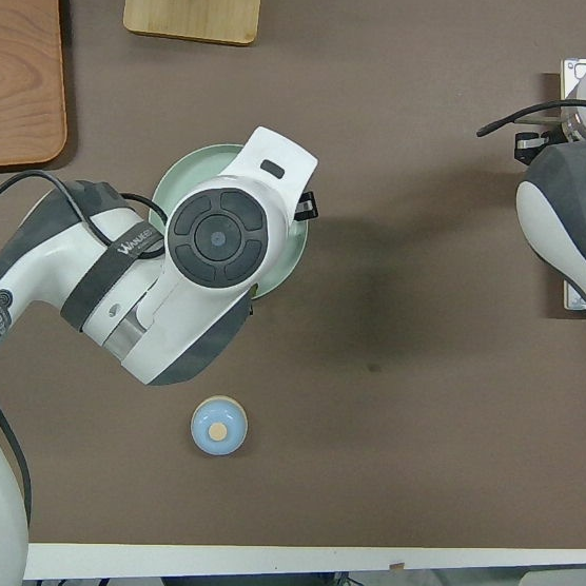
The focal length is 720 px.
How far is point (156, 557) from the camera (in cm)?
81.8
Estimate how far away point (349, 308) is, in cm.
84.2
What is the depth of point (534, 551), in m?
0.819
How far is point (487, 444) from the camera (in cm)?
83.8
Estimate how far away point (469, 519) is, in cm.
81.7
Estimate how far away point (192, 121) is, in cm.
86.4
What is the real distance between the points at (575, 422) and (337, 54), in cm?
51.6
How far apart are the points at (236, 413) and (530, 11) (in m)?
0.598
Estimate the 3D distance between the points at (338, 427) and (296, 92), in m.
0.400
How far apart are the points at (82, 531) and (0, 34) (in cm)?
58.8
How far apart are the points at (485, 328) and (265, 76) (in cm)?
39.7
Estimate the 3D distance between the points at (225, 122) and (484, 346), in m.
0.403
